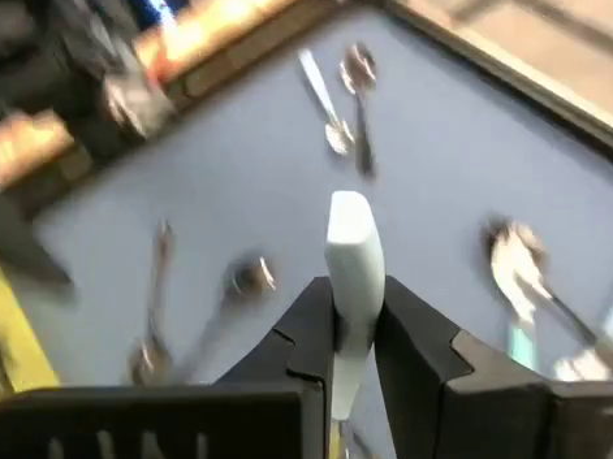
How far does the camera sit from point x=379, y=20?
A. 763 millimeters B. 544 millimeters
B.
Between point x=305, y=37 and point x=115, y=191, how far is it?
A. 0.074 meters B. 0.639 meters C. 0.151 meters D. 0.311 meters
D.
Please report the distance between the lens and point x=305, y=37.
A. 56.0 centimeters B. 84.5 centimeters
A.
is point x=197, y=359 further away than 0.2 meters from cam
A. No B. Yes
B.
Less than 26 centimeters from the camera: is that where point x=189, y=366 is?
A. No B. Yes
A.
